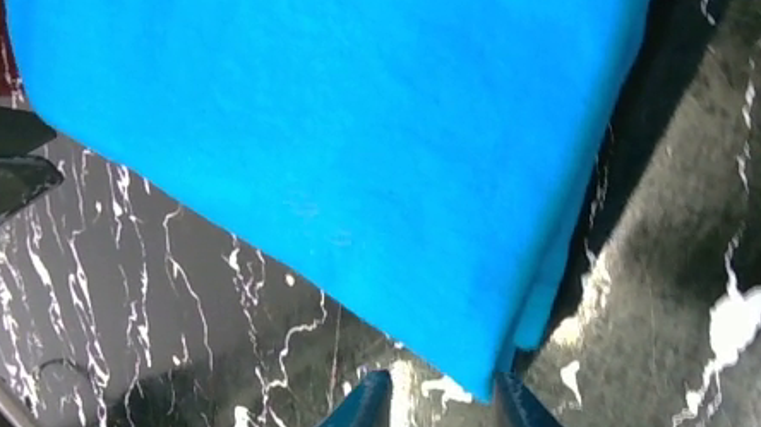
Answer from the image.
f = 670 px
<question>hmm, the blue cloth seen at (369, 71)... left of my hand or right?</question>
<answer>Left</answer>
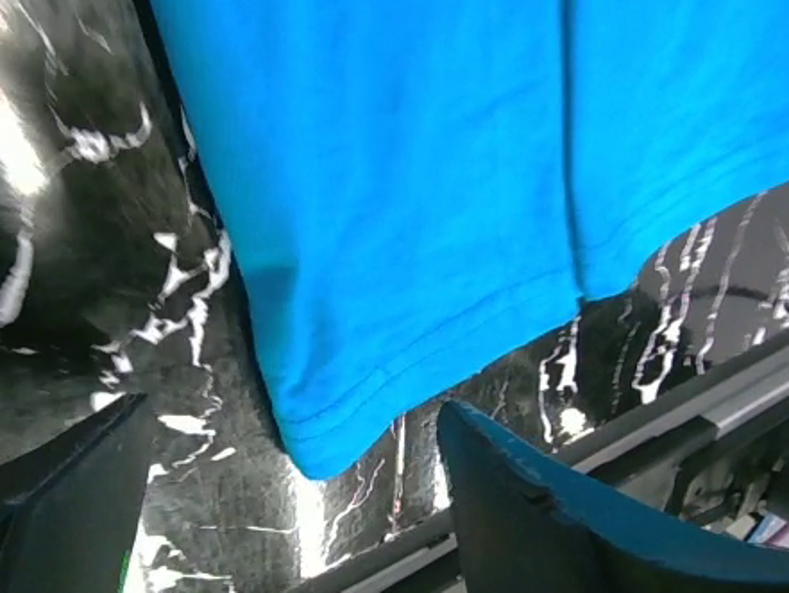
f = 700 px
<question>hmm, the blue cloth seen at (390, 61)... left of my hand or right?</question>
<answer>Right</answer>
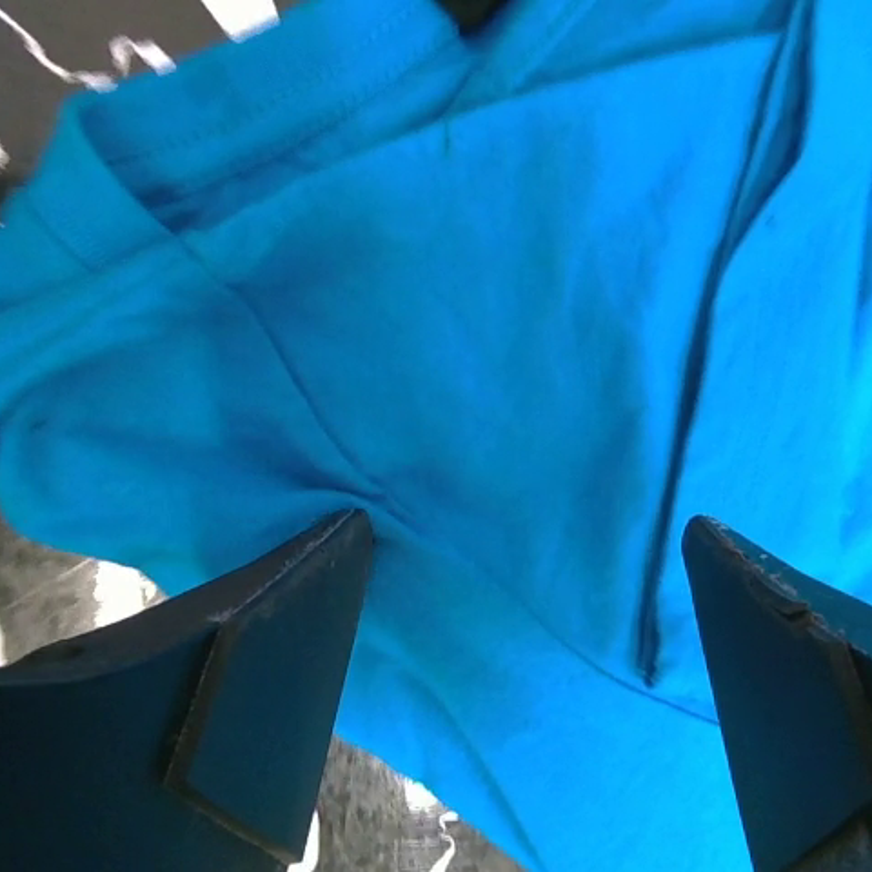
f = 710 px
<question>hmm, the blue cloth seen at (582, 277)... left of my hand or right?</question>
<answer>Right</answer>
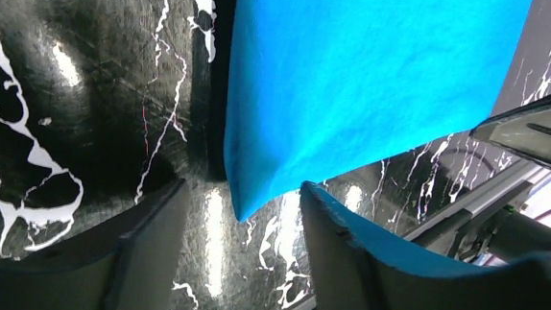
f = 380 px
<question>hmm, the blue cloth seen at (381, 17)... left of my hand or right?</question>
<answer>Right</answer>
